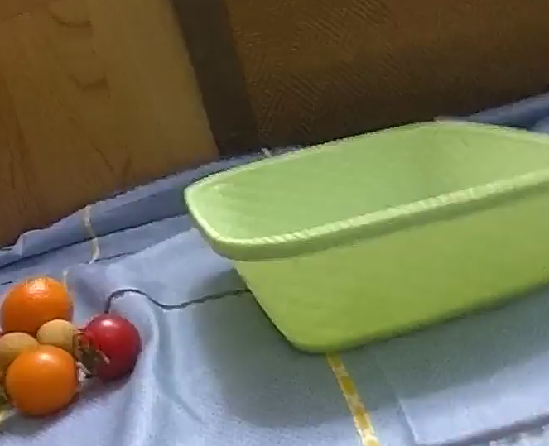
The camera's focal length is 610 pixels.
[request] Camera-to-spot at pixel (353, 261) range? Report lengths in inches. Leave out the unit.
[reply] 9.5
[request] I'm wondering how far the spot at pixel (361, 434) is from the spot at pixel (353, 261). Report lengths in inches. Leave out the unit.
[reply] 2.9
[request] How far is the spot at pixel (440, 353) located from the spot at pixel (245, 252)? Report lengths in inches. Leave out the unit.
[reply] 3.3
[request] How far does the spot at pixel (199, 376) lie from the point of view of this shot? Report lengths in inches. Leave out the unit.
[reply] 9.6
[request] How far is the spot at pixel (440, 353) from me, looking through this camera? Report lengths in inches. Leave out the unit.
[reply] 8.9
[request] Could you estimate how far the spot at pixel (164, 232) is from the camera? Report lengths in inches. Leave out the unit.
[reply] 20.2
